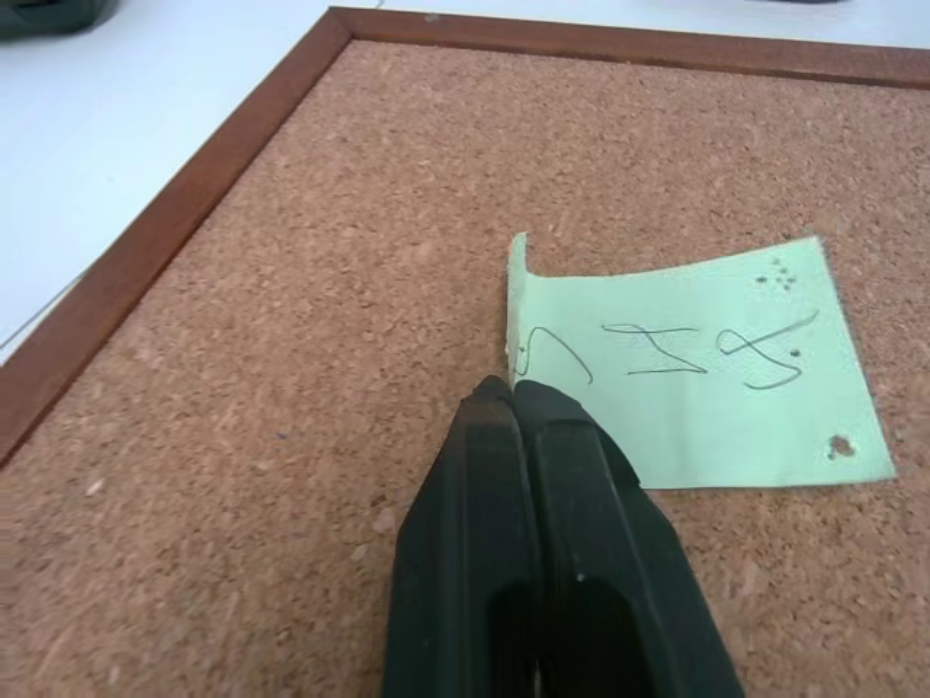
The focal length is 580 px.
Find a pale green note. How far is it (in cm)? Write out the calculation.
Pixel: (715, 367)
Edges: (508, 360), (857, 364)
Size in the image = √((857 - 508)² + (364 - 360)²) = 349 px
Physical size ≈ 6.9 cm
Depth = focal length × physical size / size in the image = 580 × 6.9 / 349 = 11.5 cm
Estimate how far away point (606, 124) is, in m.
0.16
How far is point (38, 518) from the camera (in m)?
0.11
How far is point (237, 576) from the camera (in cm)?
9.8
